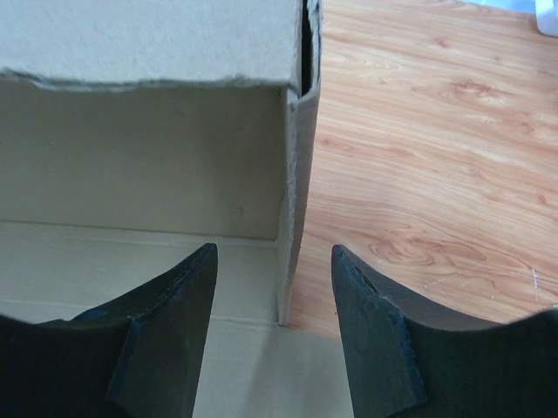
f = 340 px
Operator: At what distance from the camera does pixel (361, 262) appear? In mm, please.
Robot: Somewhere near 122 millimeters.
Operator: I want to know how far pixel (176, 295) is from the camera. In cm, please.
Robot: About 9.1 centimeters.
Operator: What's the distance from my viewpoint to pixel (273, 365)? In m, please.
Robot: I'd say 0.207 meters.
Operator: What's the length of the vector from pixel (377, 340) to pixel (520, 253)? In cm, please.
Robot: Around 22.0 centimeters, point to point.
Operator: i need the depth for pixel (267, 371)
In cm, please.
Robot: 20.5 centimeters from the camera.
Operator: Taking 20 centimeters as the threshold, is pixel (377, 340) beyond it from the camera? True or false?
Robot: False
